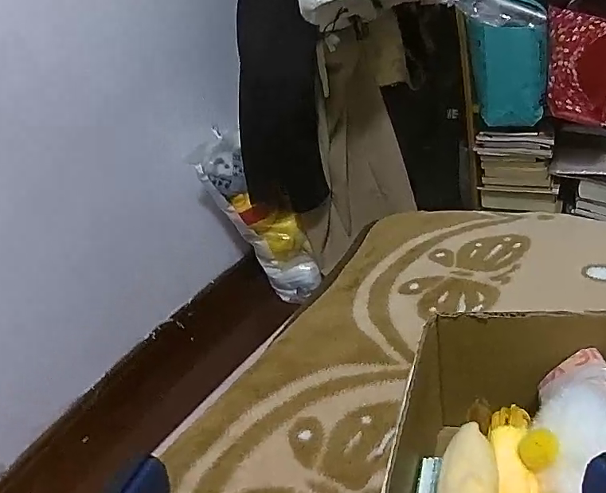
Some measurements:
[INFO] nearer the camera, pixel (295, 461) or pixel (148, 403): pixel (295, 461)
[INFO] nearer the camera, pixel (155, 62) or pixel (205, 201): pixel (155, 62)
[INFO] nearer the camera, pixel (417, 92) or pixel (129, 33): pixel (129, 33)
[INFO] pixel (420, 305) camera range (cm): 48.9
[INFO] distance from pixel (417, 92) to pixel (148, 403) (cm): 104.5
